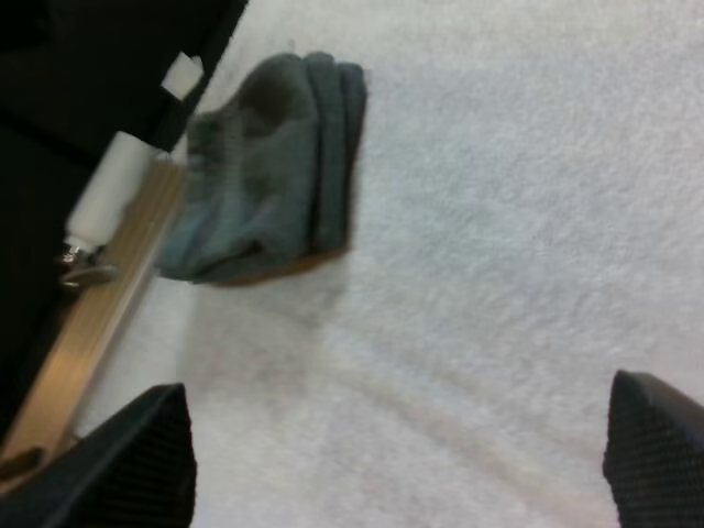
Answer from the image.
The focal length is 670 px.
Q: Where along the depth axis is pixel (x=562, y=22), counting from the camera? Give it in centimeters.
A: Depth: 43.6 centimeters.
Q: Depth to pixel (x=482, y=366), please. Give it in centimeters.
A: It's roughly 37.5 centimeters from the lens.
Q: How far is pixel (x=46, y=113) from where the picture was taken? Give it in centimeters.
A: Pixel (x=46, y=113) sits about 74.8 centimeters away.
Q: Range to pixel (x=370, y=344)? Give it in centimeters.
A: Looks like 42.8 centimeters.
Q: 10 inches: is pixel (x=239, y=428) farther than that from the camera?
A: yes
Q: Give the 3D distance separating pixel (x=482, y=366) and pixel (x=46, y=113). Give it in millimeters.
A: Looks like 604 millimeters.
